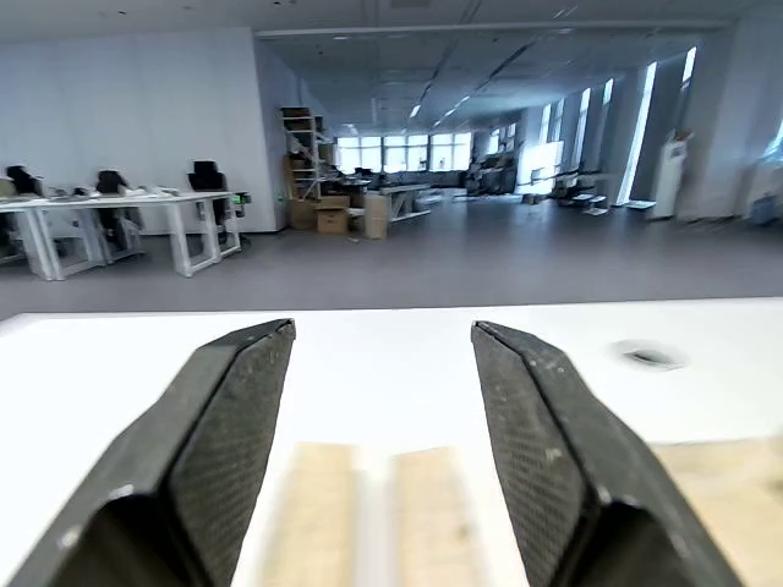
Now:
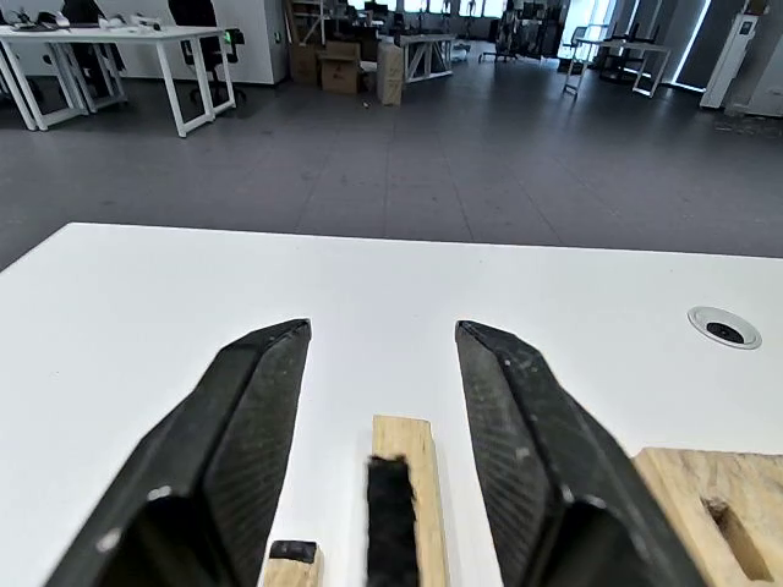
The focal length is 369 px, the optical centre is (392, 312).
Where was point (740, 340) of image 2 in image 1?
[663, 363]
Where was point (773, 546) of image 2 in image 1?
hidden
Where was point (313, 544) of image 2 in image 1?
hidden
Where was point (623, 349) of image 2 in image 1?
hidden
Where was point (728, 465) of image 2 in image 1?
hidden
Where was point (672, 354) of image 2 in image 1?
[593, 378]
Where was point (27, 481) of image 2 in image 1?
out of view
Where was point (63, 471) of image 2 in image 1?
out of view
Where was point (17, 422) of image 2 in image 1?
out of view
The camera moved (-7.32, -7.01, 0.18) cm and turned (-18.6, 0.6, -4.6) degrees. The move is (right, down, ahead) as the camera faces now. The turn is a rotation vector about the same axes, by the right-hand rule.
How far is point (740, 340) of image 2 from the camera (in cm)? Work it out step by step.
Match in image 1: (663, 363)
Lens distortion: small
Without the rotation = (663, 363) rotated by (18.6, -0.6, 4.6) degrees = (657, 264)
Disparity in x = 657 - 740 = -83 px
Pixels from centre = 657 - 392 = 265 px
Depth = (focal length · move right - pixels from centre · move ahead) / disparity = (369 · (-7.32) - 265 · 0.18) / (-83) = (-2701.08 - 47.7) / (-83) = -2748.78 / (-83) = 33.1 cm
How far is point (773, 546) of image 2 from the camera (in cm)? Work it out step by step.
Match in image 1: hidden, so can't triangulate
Estimated depth ≈ 17.5 cm
